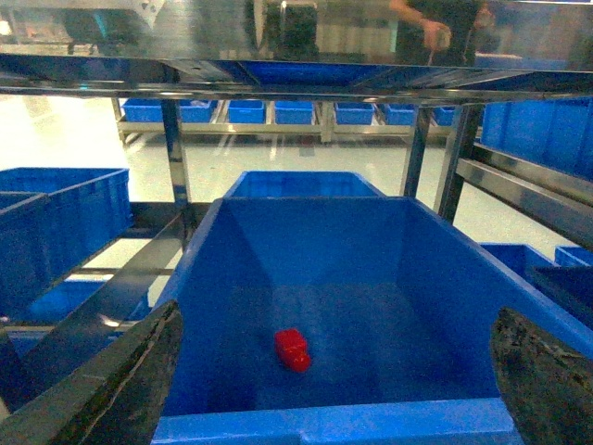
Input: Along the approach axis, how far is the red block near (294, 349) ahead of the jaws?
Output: Roughly 258 mm
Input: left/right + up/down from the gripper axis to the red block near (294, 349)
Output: Left: 23 mm, down: 301 mm
